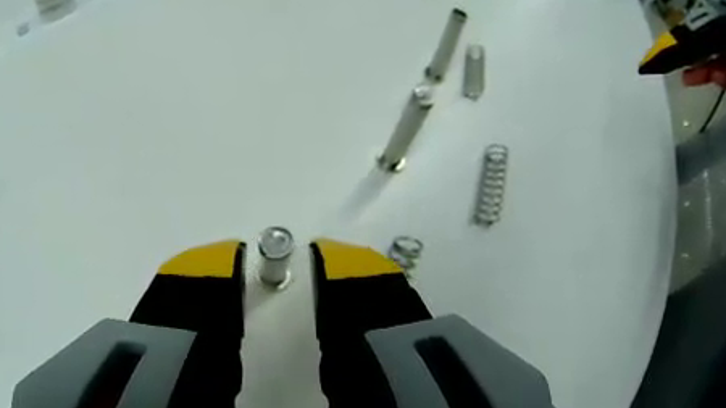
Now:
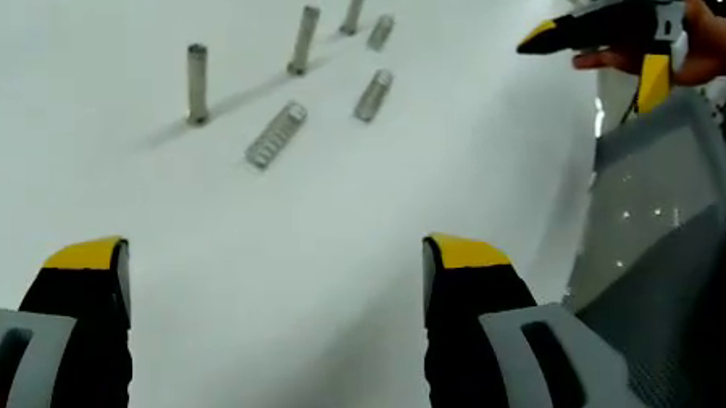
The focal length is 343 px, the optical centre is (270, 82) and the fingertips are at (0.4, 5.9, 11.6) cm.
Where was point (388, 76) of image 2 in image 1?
[502, 151]
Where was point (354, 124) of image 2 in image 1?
[477, 233]
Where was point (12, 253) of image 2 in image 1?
out of view
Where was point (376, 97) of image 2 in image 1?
[493, 184]
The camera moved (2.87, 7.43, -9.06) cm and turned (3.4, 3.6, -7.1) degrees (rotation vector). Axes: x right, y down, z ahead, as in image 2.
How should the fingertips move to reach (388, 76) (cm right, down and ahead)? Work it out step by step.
Same point in image 1: (502, 151)
Lens distortion: too large to triangulate
Estimated depth ≈ 26.9 cm
Right of the camera ≈ 9.6 cm
Down from the camera ≈ -0.5 cm
Offset = (right, down, depth) - fingertips = (9.6, -0.5, 26.9) - (0.4, 5.9, 11.6) = (9.2, -6.4, 15.3) cm
If I closed now, would that point be between the fingertips? no
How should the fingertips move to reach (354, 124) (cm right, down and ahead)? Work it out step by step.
Same point in image 1: (477, 233)
Lens distortion: too large to triangulate
Estimated depth ≈ 24.2 cm
Right of the camera ≈ 6.1 cm
Down from the camera ≈ 3.1 cm
Offset = (right, down, depth) - fingertips = (6.1, 3.1, 24.2) - (0.4, 5.9, 11.6) = (5.7, -2.8, 12.6) cm
If I closed now, would that point be between the fingertips? no
